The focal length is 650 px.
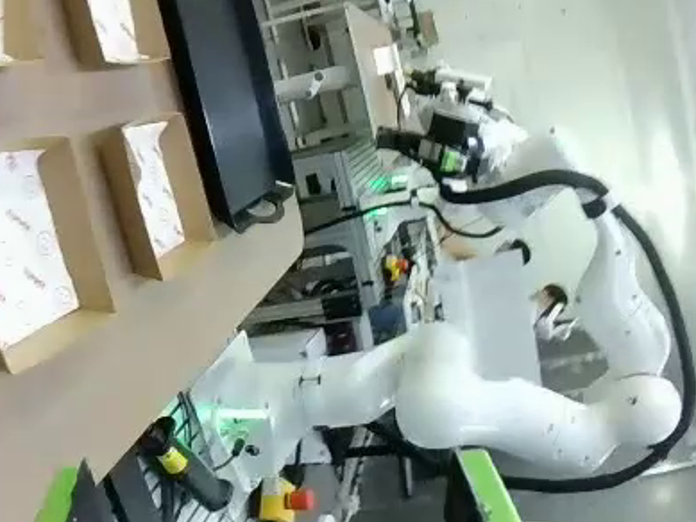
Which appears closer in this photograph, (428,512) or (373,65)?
(373,65)

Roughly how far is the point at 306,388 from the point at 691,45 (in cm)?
352.0

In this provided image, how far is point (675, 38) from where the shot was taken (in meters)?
3.607

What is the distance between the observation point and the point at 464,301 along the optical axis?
2.483 m

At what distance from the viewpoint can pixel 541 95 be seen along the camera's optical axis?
4404 millimetres

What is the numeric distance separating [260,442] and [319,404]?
0.115 metres

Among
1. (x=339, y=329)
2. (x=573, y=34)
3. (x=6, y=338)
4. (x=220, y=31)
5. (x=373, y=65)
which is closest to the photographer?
(x=6, y=338)

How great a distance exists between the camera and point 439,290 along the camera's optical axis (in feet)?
8.334

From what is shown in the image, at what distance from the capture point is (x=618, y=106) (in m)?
4.490

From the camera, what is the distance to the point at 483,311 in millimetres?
2451

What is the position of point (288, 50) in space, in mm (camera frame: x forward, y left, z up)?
(4382, 399, 1478)

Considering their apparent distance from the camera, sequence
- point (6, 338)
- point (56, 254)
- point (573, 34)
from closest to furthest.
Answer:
1. point (6, 338)
2. point (56, 254)
3. point (573, 34)

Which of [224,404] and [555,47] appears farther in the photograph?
[555,47]

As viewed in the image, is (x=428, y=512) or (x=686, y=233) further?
(x=428, y=512)

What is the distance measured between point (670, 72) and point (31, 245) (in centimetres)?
426.4

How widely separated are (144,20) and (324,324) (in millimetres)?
2073

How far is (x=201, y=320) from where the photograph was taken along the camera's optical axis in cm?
67.5

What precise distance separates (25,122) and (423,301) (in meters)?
2.480

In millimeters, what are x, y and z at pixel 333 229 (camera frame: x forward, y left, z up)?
(2452, 53, 118)

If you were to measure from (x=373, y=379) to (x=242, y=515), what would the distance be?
32.7 cm

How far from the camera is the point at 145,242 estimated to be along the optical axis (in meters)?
0.547

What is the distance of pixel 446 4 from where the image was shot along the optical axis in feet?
13.971

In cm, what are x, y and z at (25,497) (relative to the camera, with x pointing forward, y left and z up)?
(37.6, 21.3, -16.0)
